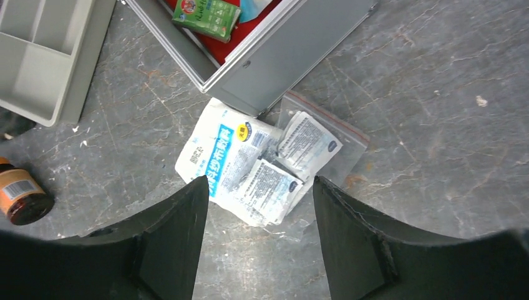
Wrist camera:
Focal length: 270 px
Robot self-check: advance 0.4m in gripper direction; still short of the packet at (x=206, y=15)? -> no
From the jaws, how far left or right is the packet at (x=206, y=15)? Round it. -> 0.05m to the left
